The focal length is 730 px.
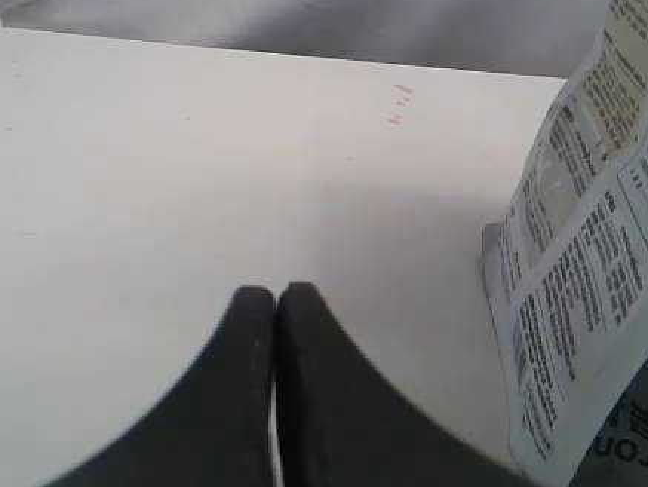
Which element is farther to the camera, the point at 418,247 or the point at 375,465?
the point at 418,247

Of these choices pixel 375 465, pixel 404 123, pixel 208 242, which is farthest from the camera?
pixel 404 123

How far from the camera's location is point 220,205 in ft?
1.438

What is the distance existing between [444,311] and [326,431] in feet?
1.035

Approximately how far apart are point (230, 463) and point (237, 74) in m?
0.525

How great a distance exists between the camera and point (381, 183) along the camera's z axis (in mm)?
470

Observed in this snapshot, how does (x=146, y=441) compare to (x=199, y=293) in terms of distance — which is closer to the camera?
(x=146, y=441)

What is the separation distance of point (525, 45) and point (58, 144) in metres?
0.498

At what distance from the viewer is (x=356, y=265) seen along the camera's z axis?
0.406 metres

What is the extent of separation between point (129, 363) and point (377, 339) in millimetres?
119

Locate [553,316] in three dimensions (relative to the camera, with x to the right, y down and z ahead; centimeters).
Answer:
(8.8, 2.7, 29.4)

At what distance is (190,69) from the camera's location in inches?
22.39

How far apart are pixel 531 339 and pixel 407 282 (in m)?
0.094

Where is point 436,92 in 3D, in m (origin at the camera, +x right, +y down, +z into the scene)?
(0.089, -0.119, 0.575)

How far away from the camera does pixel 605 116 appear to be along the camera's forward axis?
10.85 inches

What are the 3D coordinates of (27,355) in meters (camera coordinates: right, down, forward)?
(-0.139, 0.052, 0.342)

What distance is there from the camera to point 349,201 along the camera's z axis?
0.452m

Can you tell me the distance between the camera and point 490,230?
423mm

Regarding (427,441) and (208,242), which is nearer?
(427,441)

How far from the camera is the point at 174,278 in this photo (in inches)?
15.22

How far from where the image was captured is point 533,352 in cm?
31.3

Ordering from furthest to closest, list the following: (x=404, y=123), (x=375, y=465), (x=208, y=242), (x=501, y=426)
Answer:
(x=404, y=123)
(x=208, y=242)
(x=501, y=426)
(x=375, y=465)

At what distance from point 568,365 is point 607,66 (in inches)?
4.41
